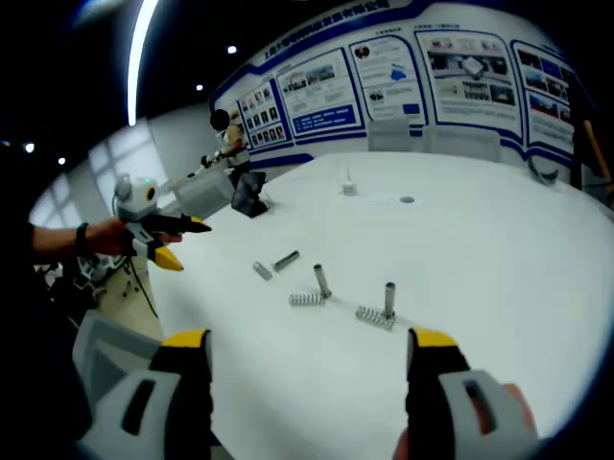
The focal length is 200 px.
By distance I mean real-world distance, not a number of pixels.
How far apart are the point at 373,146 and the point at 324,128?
2.921 ft

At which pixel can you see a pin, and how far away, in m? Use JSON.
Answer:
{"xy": [389, 297], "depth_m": 0.207}

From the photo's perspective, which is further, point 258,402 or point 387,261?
point 387,261

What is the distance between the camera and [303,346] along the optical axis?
0.226 metres

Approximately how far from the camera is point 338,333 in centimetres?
23.2

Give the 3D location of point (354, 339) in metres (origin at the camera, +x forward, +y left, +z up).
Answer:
(0.217, -0.053, -0.124)

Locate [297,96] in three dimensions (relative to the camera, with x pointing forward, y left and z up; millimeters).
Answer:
(2265, 169, 1928)

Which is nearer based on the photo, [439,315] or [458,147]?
[439,315]

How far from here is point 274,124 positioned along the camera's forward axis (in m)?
2.824

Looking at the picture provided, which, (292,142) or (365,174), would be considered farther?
(292,142)

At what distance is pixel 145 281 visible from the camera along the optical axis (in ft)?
6.665

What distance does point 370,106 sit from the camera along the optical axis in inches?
71.29

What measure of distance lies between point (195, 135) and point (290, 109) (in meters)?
2.697

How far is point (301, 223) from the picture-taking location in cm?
49.8

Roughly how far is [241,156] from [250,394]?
2.473 metres

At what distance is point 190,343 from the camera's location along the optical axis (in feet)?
0.250

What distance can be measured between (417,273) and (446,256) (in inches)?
2.68

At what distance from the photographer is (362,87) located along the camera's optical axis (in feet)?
5.611
